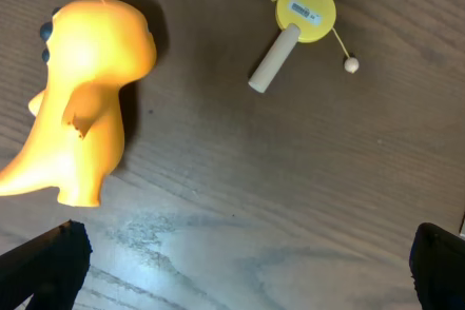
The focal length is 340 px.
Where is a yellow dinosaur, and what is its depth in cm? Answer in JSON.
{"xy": [100, 52], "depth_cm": 21.4}
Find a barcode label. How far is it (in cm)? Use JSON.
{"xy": [297, 7], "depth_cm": 27.6}
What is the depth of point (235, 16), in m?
0.282
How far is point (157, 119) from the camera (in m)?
0.274
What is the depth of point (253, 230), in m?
0.280
